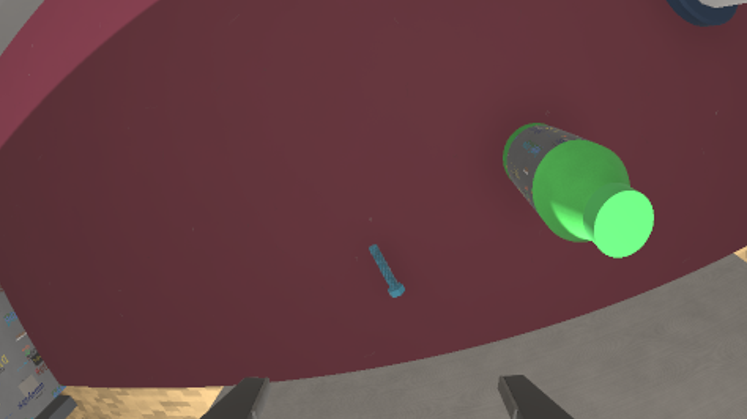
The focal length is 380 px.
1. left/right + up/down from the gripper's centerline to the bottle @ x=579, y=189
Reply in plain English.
Correction is 89 mm right and 55 mm up.
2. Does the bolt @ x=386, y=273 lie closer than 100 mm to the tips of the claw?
no
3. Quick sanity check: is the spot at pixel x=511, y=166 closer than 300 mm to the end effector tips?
yes
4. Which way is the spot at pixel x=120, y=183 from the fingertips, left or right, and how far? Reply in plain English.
271 mm left, roughly.
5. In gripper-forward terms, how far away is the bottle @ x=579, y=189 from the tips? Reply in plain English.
About 58 mm along the axis.
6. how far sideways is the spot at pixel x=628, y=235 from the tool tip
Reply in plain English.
That's 103 mm right.
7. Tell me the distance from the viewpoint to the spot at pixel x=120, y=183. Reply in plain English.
About 330 mm from the camera.
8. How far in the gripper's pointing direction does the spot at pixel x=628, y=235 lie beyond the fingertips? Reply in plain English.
35 mm or so.
